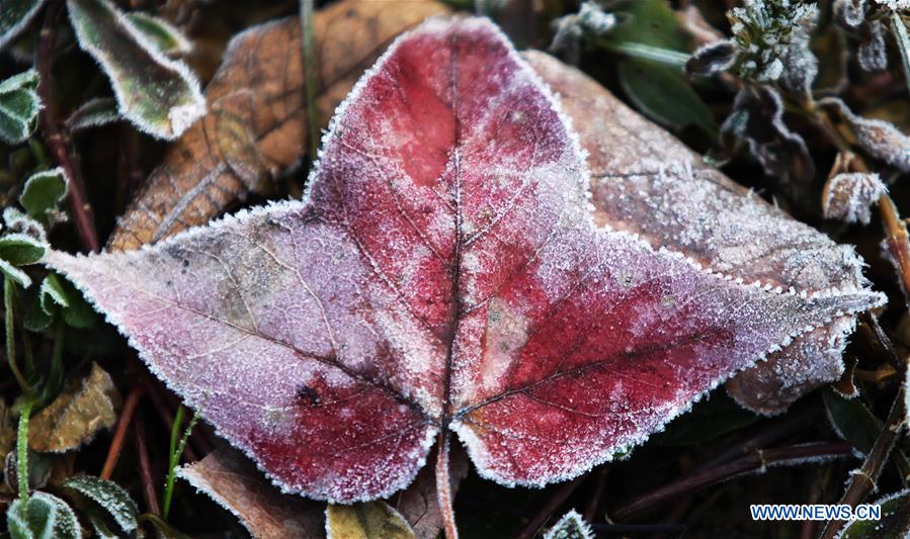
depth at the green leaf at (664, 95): 15 centimetres
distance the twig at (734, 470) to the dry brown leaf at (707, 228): 3 centimetres
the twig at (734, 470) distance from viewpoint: 14 centimetres
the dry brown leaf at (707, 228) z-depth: 14 centimetres
